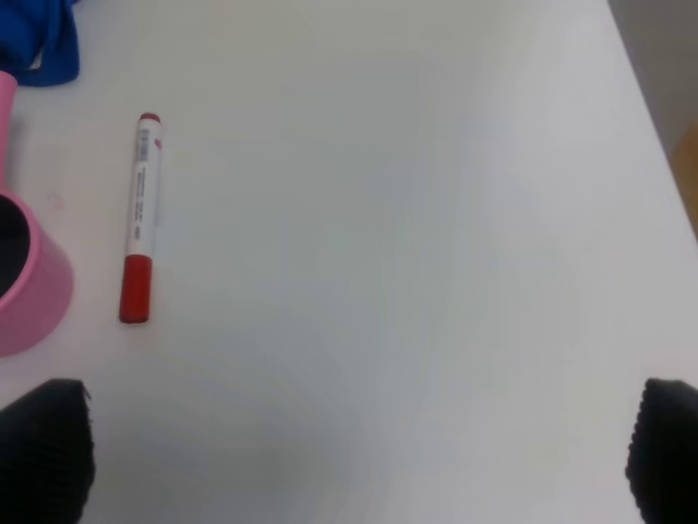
At what distance from the camera does the marker at (140, 218) appear, in centimetres? No need to be exact.
Roughly 39 cm.
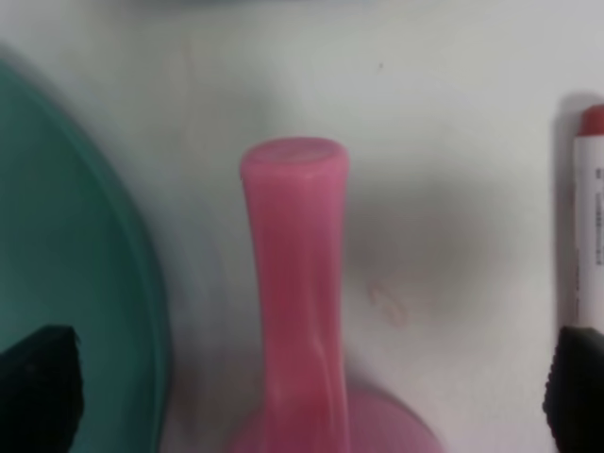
At what distance from the camera does the spot at pixel (511, 279) appear, in centimetres? No need to be exact.
Roughly 16 cm.
